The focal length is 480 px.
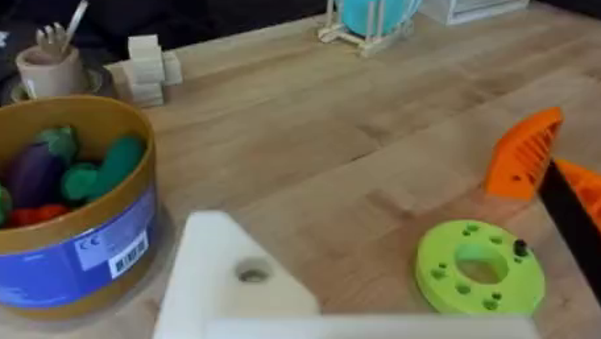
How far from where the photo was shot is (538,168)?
0.399 meters

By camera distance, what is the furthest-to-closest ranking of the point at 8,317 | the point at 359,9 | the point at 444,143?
1. the point at 359,9
2. the point at 444,143
3. the point at 8,317

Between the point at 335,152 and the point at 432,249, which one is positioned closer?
the point at 432,249

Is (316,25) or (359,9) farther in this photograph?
(316,25)

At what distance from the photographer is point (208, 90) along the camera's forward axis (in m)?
0.562

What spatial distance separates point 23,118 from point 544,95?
0.537 metres

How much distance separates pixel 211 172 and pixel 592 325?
32.4 centimetres

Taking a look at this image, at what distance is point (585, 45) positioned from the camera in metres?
0.671

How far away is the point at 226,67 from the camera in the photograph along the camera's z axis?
60.6 cm

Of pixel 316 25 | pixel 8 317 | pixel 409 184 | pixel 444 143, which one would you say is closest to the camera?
pixel 8 317

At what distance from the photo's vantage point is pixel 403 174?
446 millimetres

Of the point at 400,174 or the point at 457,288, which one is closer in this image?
the point at 457,288

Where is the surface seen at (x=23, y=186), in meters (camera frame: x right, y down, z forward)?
(-0.192, 0.012, 0.341)

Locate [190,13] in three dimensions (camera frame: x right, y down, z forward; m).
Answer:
(-0.368, -0.523, 1.607)

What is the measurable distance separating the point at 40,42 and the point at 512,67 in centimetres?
55.1

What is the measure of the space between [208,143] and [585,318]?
351 mm

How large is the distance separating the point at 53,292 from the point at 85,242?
41 mm

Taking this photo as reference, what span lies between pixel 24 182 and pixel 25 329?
9.7 centimetres

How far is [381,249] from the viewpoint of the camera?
37.6cm

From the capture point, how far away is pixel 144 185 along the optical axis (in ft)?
1.004

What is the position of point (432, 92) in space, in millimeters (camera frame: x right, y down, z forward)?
(158, -91, 562)

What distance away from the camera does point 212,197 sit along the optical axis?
1.384 feet

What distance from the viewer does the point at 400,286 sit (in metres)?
0.350
